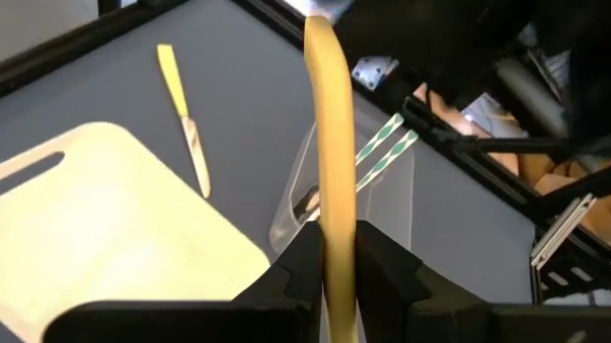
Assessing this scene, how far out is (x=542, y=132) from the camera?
0.788 meters

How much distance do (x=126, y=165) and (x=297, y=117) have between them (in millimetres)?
252

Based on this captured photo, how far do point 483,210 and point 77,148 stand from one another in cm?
59.5

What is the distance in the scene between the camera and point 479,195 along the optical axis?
0.593 meters

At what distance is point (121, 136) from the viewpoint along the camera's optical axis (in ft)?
0.880

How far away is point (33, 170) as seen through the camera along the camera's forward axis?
0.245 meters

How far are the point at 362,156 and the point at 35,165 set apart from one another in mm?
317

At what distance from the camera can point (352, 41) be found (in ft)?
0.451

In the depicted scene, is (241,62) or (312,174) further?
(241,62)

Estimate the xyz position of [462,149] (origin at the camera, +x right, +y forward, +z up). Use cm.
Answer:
(28.1, 58.6, 4.0)

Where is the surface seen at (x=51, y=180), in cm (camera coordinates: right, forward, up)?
(-20.4, 26.0, -0.7)

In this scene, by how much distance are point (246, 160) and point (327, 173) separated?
1.047 feet

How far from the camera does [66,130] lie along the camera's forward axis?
0.325 metres

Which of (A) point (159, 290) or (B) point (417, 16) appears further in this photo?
(A) point (159, 290)

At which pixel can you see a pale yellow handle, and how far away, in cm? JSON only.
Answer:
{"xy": [330, 174], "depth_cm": 9.6}

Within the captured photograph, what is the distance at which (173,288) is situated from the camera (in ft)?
0.964

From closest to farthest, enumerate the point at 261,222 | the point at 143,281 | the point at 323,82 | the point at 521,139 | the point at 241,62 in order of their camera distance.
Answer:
the point at 323,82 < the point at 143,281 < the point at 261,222 < the point at 241,62 < the point at 521,139

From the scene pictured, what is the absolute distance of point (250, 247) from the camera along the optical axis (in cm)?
26.4
